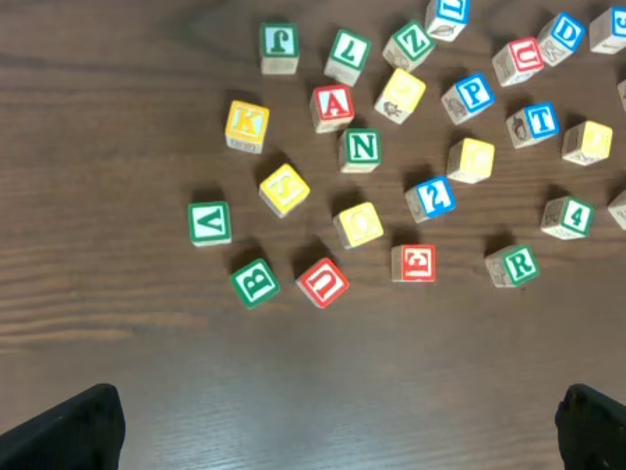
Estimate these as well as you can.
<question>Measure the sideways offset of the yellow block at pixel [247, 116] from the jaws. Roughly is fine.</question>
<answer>Left: 7 centimetres</answer>
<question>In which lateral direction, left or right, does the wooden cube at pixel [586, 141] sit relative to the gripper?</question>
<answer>Right</answer>
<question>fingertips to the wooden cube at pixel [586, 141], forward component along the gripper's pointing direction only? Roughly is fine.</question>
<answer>Approximately 35 centimetres</answer>
